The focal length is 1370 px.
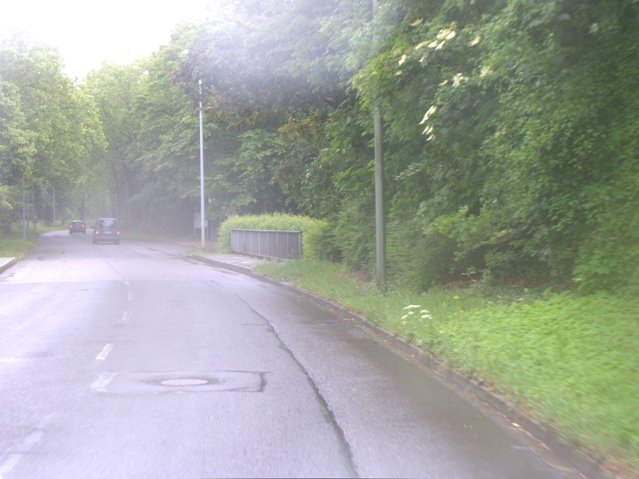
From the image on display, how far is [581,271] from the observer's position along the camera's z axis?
57.3ft

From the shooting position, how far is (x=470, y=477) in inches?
330

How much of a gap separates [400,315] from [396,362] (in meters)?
2.98

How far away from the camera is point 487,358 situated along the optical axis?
12.7 meters

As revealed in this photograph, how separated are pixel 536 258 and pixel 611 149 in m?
3.20

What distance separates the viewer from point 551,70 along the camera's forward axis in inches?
660

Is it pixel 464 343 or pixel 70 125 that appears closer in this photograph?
pixel 464 343

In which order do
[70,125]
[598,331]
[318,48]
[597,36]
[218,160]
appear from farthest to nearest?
[70,125] → [218,160] → [318,48] → [597,36] → [598,331]

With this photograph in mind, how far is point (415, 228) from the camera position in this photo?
26803 mm

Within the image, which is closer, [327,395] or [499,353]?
[327,395]

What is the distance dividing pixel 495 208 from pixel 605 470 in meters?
13.9

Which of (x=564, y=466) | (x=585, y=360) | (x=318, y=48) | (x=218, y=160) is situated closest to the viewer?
(x=564, y=466)

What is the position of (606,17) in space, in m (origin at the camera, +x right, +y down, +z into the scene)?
(3.57, -2.73, 17.03)

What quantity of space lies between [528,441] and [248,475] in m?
2.73

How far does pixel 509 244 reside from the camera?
64.2ft

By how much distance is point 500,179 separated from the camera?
1878 cm

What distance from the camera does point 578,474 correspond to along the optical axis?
8584mm

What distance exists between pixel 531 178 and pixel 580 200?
0.77 metres

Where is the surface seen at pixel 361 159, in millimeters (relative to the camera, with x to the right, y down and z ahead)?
(1043, -1968, 34075)

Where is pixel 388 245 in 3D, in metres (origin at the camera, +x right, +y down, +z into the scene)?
(1.40, 0.13, 27.64)

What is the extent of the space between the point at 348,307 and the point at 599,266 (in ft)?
25.6

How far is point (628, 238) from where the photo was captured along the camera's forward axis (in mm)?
16476

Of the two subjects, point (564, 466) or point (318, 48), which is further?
point (318, 48)
